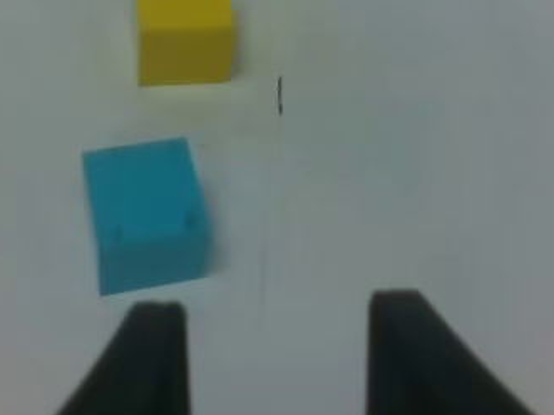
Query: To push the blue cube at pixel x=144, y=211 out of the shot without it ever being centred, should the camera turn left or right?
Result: right
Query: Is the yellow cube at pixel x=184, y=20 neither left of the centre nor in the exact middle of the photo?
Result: no
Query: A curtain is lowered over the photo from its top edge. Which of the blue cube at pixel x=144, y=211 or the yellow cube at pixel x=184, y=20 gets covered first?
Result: the yellow cube
